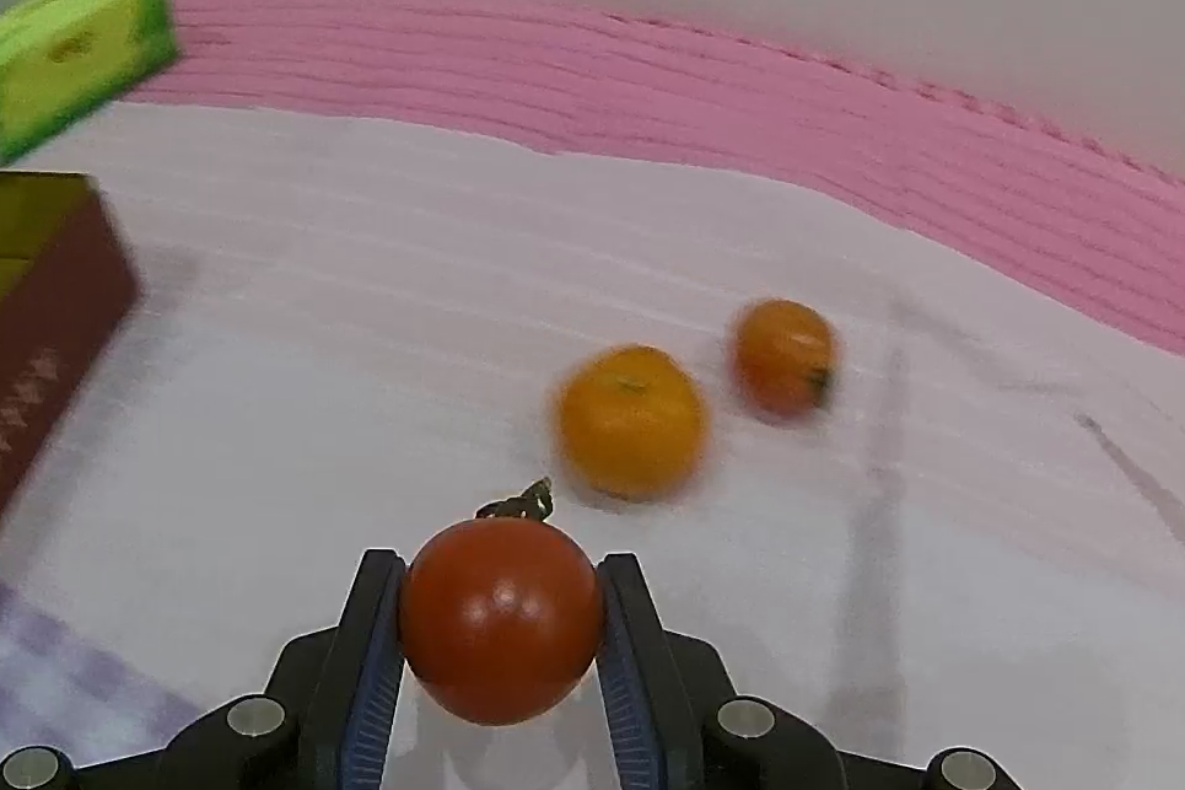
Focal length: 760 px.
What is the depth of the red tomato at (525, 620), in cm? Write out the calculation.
Physical size ≈ 2.9 cm
Opposite edges: (399, 620), (602, 620)
Size in pixels = 602 − 399 = 203 px
Depth = focal length × physical size ÷ size in pixels = 760 × 2.9 ÷ 203 = 10.9 cm
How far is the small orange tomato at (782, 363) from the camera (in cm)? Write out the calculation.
Physical size ≈ 3.4 cm
Opposite edges: (782, 299), (782, 417)
Size in pixels = 417 − 299 = 118 px
Depth = focal length × physical size ÷ size in pixels = 760 × 3.4 ÷ 118 = 21.9 cm
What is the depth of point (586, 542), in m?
0.191
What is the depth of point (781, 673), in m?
0.163
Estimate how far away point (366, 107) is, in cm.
33.8
